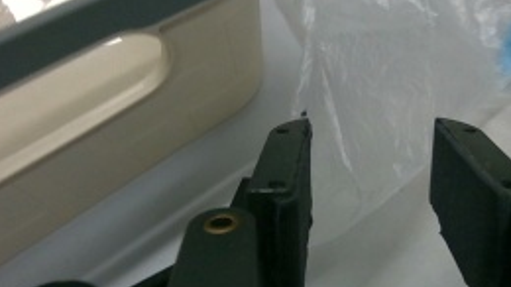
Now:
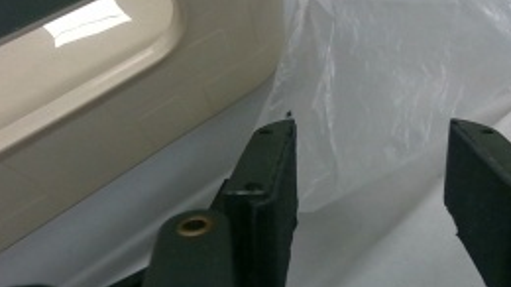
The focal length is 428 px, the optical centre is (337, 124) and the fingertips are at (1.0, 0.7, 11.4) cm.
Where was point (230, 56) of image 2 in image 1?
[214, 85]
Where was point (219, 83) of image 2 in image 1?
[203, 108]
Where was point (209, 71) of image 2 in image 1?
[194, 99]
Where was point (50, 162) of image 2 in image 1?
[52, 182]
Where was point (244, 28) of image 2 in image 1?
[226, 61]
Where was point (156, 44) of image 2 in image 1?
[145, 79]
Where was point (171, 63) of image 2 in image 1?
[161, 95]
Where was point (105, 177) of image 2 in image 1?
[100, 194]
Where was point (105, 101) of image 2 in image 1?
[101, 128]
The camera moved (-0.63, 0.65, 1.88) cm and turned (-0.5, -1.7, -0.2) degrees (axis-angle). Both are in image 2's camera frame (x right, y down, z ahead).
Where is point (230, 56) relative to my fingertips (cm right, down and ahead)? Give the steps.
Same point in image 1: (214, 85)
Lens distortion: small
With the camera's turn undone = (214, 85) rotated by (0.5, 1.7, 0.2) degrees = (228, 81)
Shift in y = 81 − 56 = 25 px
Pixels from centre = 81 − 124 = -43 px
Depth = (focal length × move down − pixels from centre × move ahead) ÷ shift = (428 × 0.65 − (-43) × 1.88) ÷ 25 = (278.2 − (-80.84)) ÷ 25 = 359.04 ÷ 25 = 14.4 cm
Right of the camera = (x − centre x) × depth ÷ focal length = (230 − 337) × 14.4 ÷ 428 = -3.6 cm
Down from the camera = (y − centre y) × depth ÷ focal length = (56 − 124) × 14.4 ÷ 428 = -2.3 cm
Offset = (right, down, depth) − fingertips = (-3.6, -2.3, 14.4) − (1.0, 0.7, 11.4) = (-4.6, -3.0, 3.0) cm
Between the fingers? no
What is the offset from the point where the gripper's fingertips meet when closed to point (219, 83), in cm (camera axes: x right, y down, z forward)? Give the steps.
Same point in image 1: (203, 108)
Lens distortion: small
With the camera's turn undone = (203, 108) rotated by (0.5, 1.7, 0.2) degrees = (217, 104)
Shift in y = 104 − 83 = 21 px
Pixels from centre = 104 − 124 = -20 px
Depth = (focal length × move down − pixels from centre × move ahead) ÷ shift = (428 × 0.65 − (-20) × 1.88) ÷ 21 = (278.2 − (-37.6)) ÷ 21 = 315.8 ÷ 21 = 15.0 cm
Right of the camera = (x − centre x) × depth ÷ focal length = (219 − 337) × 15.0 ÷ 428 = -4.1 cm
Down from the camera = (y − centre y) × depth ÷ focal length = (83 − 124) × 15.0 ÷ 428 = -1.4 cm
Offset = (right, down, depth) − fingertips = (-4.1, -1.4, 15.0) − (1.0, 0.7, 11.4) = (-5.1, -2.1, 3.6) cm
Between the fingers? no
